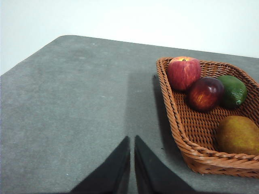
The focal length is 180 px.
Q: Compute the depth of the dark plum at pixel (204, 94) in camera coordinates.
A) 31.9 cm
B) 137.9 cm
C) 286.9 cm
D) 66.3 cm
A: A
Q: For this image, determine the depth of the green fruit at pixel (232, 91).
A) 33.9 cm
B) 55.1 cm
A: A
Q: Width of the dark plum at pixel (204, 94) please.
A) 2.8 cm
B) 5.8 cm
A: B
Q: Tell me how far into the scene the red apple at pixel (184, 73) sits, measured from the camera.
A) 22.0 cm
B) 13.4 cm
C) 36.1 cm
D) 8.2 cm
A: C
